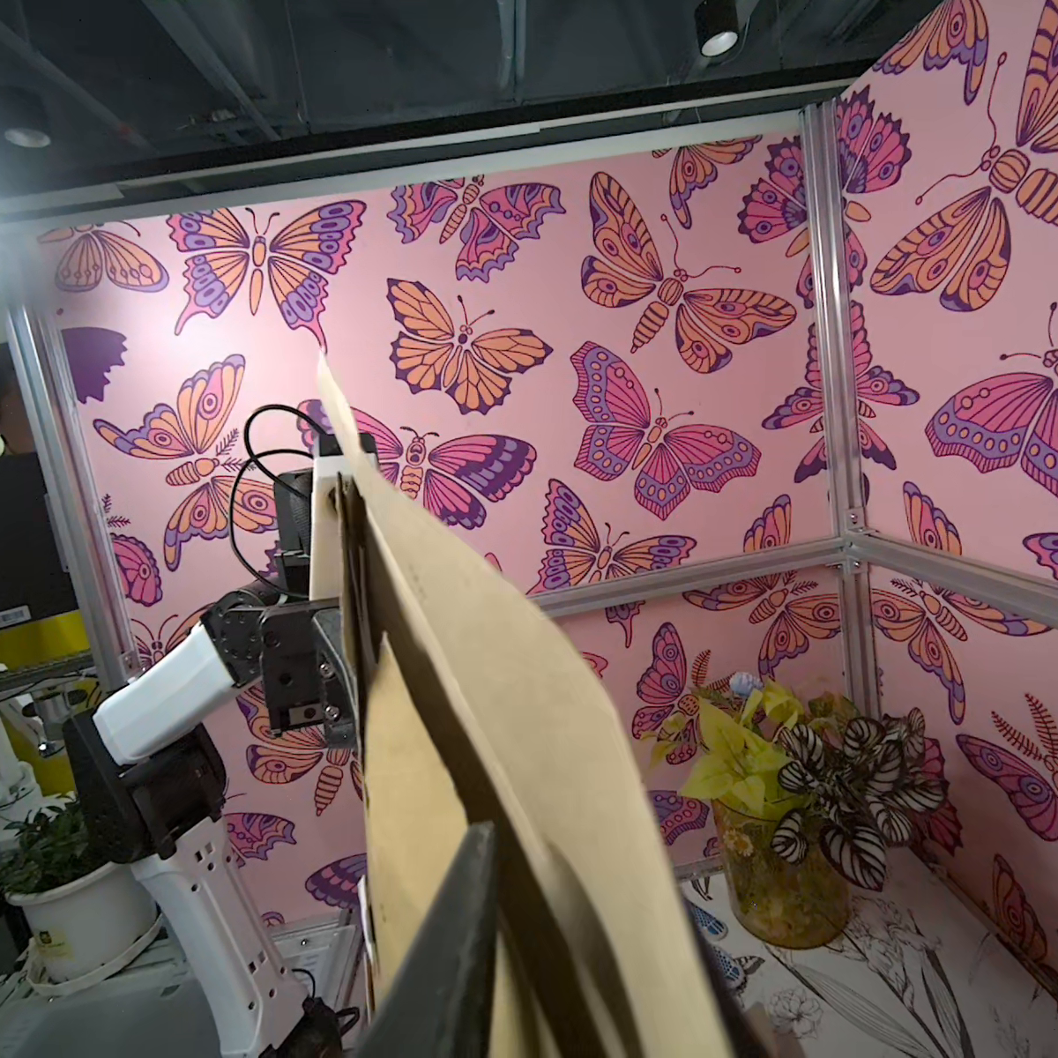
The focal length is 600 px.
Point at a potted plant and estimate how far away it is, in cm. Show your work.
Location: (78, 894)
Endpoints: (31, 815), (112, 960)
Span in the image = sqrt((112 - 31)^2 + (960 - 815)^2) = 166 px
Actual span: about 22.1 cm
Depth = focal length * actual span / span in the image = 600 * 22.1 / 166 = 79.9 cm
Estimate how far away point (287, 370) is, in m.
0.78
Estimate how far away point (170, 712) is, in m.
0.47
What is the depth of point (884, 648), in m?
0.84
